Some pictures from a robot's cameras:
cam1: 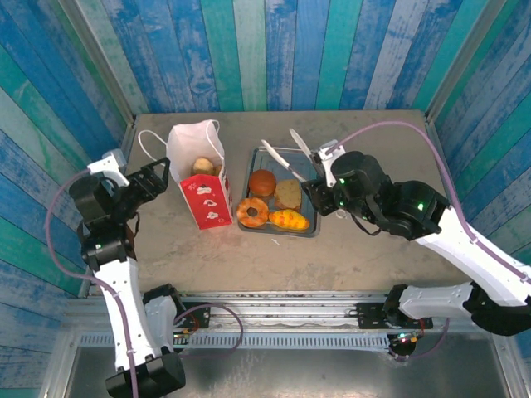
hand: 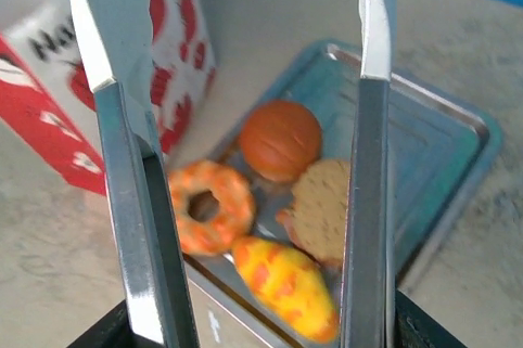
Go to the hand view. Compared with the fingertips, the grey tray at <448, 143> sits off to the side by 0.211 m right.
